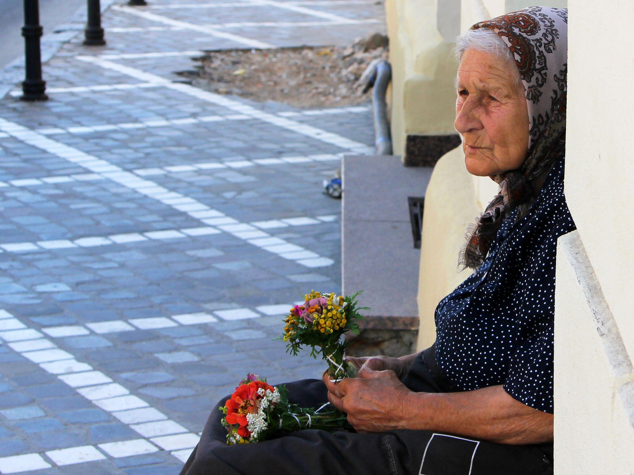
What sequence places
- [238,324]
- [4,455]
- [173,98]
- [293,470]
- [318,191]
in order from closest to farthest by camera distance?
[293,470] < [4,455] < [238,324] < [318,191] < [173,98]

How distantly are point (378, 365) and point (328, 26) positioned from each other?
69.2ft

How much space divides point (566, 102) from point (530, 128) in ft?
0.34

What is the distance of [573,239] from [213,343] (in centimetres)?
544

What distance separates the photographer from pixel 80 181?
12660mm

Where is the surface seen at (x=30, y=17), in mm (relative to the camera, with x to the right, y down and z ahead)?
(-2814, -2158, 16416)

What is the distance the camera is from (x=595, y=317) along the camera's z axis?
2.33 m

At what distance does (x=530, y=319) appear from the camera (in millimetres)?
3612

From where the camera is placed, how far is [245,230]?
10.9 meters

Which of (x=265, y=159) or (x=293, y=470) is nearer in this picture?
(x=293, y=470)

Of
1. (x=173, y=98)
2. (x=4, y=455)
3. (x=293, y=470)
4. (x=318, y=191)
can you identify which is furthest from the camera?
(x=173, y=98)

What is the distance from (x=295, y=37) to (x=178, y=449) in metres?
17.8

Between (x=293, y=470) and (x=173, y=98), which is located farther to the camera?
(x=173, y=98)

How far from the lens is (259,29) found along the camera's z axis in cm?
2489

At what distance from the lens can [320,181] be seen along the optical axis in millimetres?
12820

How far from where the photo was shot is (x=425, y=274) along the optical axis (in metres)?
7.11

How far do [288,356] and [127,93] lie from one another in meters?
10.2

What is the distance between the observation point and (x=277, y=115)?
16.7 metres

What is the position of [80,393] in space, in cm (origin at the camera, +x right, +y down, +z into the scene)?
(-102, 67, 719)

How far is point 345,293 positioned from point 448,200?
71 cm

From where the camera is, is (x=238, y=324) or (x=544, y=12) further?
(x=238, y=324)

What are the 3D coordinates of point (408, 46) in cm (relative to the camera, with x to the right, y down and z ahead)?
(70, -146, 1280)

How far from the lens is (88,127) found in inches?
609
